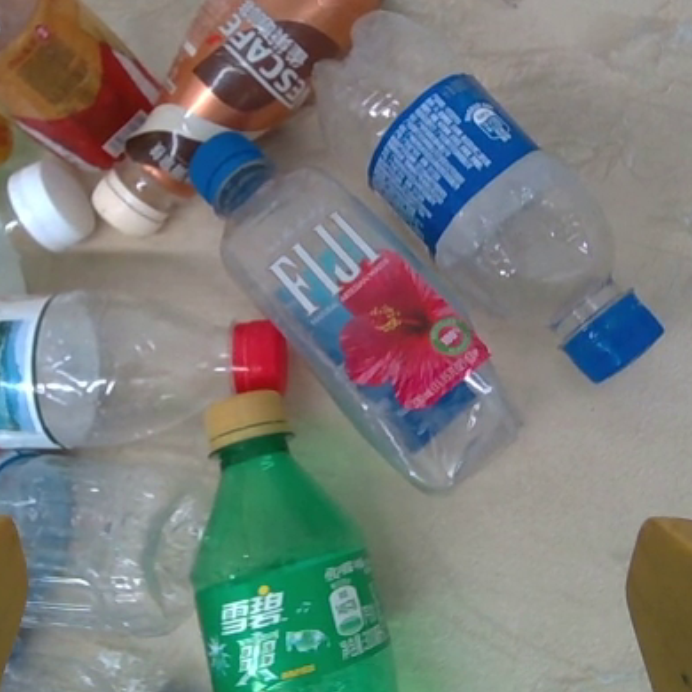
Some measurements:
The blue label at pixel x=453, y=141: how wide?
2.0 inches
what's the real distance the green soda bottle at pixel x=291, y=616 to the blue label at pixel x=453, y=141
6.4 inches
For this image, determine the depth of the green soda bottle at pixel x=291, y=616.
8.4 inches
